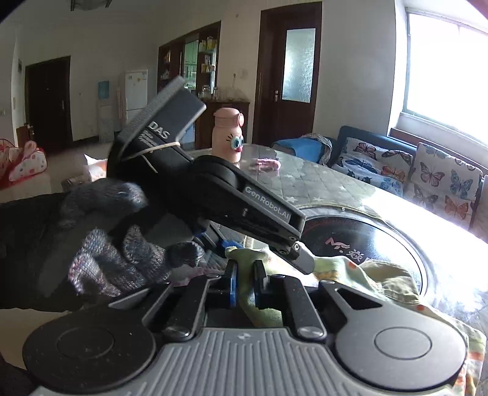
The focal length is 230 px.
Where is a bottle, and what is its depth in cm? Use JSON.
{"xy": [227, 137], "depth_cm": 59.3}
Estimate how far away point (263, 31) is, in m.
2.146
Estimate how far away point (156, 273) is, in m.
0.153
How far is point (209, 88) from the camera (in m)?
2.897
